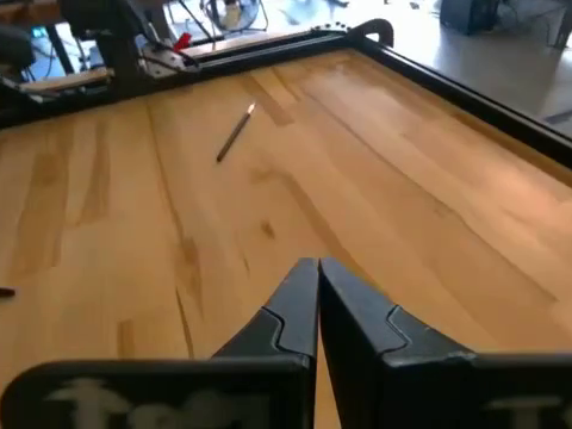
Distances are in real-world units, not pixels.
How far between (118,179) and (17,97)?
0.837 feet

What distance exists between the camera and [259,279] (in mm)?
293

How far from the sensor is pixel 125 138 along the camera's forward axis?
1.591ft

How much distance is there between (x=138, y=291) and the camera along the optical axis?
295 millimetres

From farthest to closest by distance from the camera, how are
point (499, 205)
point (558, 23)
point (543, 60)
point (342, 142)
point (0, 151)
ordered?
1. point (558, 23)
2. point (543, 60)
3. point (0, 151)
4. point (342, 142)
5. point (499, 205)

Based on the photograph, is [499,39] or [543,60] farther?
[499,39]

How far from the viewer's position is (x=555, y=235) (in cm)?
29.6

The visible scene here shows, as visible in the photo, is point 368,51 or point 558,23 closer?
point 368,51

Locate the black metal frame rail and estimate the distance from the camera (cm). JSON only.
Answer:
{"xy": [467, 101], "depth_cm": 45.2}

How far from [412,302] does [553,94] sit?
250.2 cm

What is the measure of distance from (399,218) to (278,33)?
0.504 meters

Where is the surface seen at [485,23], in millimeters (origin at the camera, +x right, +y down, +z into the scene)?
(1584, -1517, 3048)

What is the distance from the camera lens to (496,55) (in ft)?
8.771

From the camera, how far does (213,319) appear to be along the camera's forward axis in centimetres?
26.9

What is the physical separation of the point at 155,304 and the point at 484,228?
10.27 inches

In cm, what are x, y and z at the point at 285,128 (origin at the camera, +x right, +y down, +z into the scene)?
(-0.1, -10.4, 46.7)

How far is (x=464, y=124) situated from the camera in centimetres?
43.3

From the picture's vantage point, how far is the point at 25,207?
0.391m
